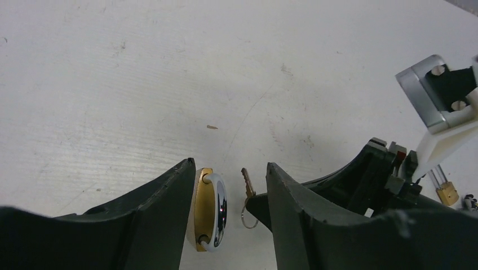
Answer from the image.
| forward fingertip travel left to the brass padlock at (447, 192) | 89mm. |
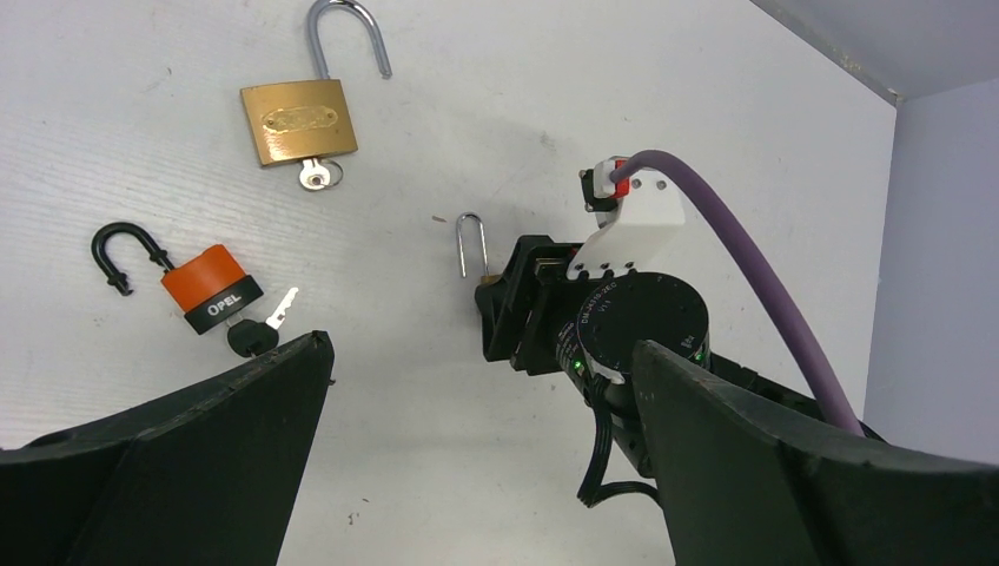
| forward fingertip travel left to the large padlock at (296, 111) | 226mm. |
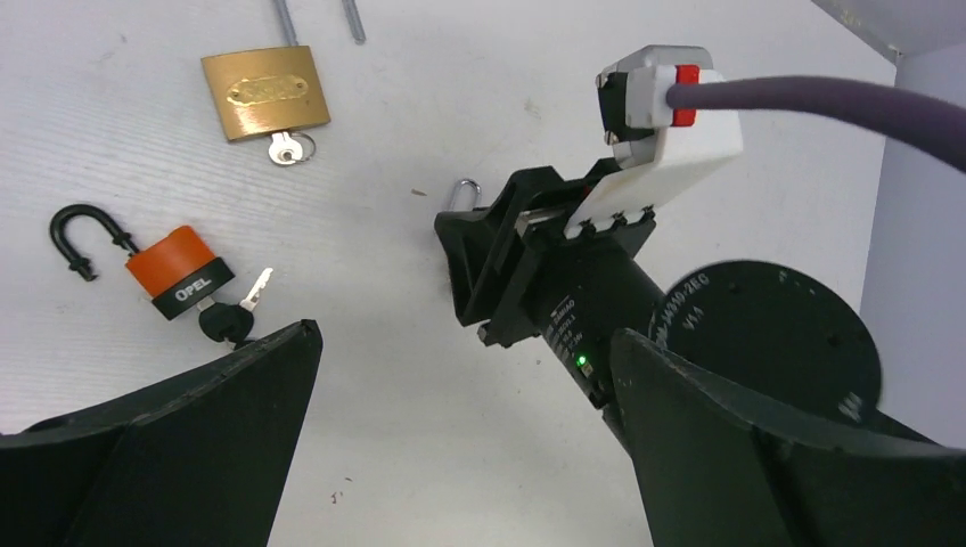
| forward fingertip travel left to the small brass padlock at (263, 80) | 211mm. |
